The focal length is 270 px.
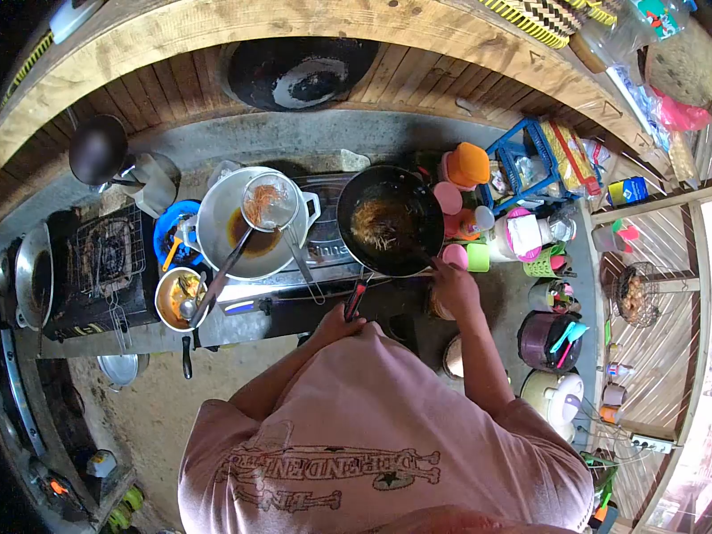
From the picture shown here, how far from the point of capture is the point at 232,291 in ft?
2.382

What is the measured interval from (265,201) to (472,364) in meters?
0.615

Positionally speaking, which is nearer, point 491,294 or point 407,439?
point 407,439

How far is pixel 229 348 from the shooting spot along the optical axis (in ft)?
4.593

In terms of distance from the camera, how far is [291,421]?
271mm

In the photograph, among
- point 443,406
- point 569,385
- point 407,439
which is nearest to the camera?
point 407,439

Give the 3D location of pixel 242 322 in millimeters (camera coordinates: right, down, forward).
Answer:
(-370, 175, 821)

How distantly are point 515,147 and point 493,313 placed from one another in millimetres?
727

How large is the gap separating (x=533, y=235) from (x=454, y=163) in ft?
1.321

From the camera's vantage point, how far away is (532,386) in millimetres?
985

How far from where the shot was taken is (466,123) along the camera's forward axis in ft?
2.631

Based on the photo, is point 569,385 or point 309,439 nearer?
point 309,439

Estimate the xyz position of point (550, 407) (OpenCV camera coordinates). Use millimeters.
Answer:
(813, 599, 827)

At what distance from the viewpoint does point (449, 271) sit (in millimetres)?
544

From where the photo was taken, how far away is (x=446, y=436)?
0.802ft

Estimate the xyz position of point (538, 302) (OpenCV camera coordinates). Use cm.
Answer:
(84.5, 16.1, 105.7)

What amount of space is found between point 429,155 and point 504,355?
3.091 feet

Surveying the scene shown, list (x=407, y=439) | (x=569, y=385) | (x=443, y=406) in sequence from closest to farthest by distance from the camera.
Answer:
(x=407, y=439) < (x=443, y=406) < (x=569, y=385)

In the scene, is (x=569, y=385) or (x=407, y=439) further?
(x=569, y=385)

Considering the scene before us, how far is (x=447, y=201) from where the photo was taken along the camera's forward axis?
90.6cm

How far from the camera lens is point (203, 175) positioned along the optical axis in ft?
2.709

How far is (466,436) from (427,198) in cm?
67.1

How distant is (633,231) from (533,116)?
68.8 cm
